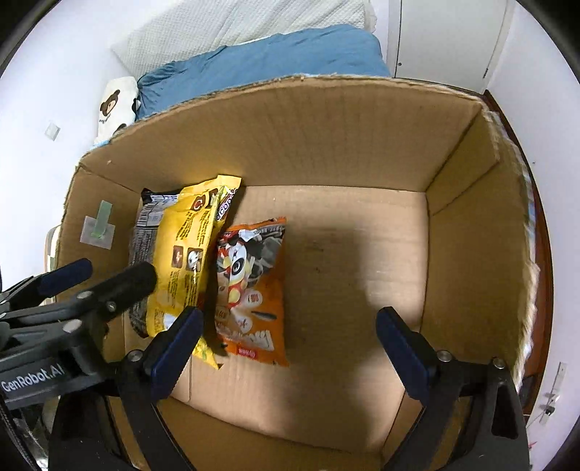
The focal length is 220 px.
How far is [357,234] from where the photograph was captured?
5.93 inches

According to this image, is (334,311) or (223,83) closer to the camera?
(334,311)

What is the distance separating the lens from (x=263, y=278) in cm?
14.3

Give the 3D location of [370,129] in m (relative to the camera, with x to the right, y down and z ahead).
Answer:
(0.044, -0.062, 0.102)

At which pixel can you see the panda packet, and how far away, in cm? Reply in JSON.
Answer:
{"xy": [253, 286], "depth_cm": 14.4}

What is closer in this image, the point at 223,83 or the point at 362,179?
the point at 362,179

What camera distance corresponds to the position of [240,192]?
182 millimetres

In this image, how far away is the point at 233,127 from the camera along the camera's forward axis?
0.118 meters

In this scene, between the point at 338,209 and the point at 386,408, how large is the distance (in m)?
0.158

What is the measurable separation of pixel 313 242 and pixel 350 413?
0.137m

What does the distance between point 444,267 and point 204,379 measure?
205 mm

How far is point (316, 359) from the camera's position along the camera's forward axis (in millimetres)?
145

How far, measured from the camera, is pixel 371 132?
10.5 centimetres

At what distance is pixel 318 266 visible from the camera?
15.5cm

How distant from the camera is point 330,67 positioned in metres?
0.635

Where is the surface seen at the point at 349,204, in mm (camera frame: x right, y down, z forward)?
(44, -29, 155)

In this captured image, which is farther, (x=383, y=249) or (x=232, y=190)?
(x=232, y=190)

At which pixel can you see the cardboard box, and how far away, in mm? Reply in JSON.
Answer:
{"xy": [326, 137], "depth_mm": 117}

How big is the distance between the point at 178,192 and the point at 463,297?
24.2cm
